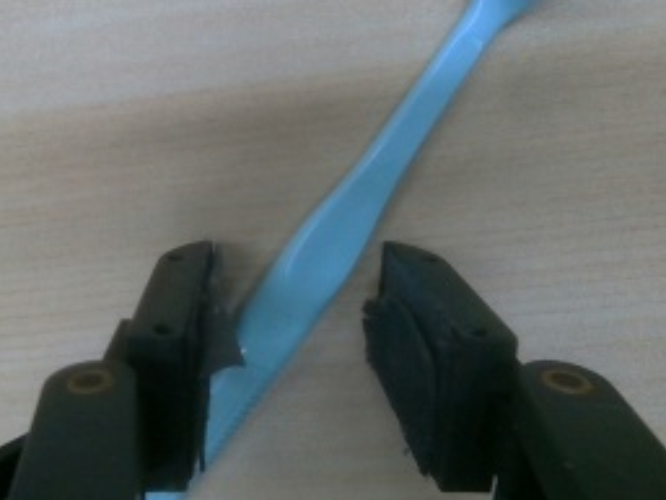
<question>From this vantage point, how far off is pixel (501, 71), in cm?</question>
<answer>Somewhere near 10.7 cm.</answer>
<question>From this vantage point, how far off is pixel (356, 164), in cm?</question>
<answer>Somewhere near 11.0 cm.</answer>
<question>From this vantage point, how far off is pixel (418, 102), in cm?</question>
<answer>Somewhere near 10.6 cm.</answer>
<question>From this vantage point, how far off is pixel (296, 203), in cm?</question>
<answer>Somewhere near 11.2 cm.</answer>
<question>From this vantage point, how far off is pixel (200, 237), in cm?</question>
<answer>Somewhere near 11.4 cm.</answer>
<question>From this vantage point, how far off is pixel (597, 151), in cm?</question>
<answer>Somewhere near 11.3 cm.</answer>
